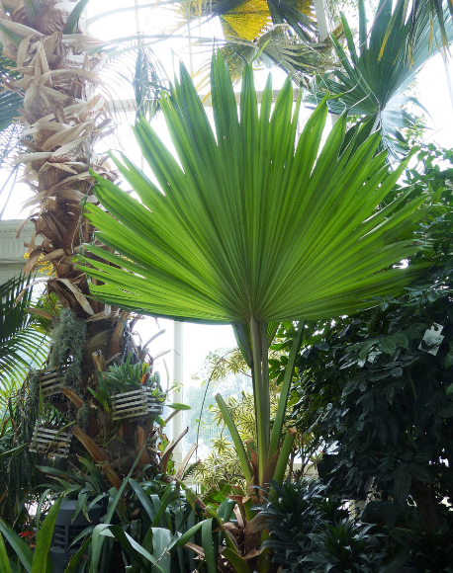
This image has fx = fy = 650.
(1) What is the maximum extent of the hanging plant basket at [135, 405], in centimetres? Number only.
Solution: 19.2
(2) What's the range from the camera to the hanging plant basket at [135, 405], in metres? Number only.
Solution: 2.483
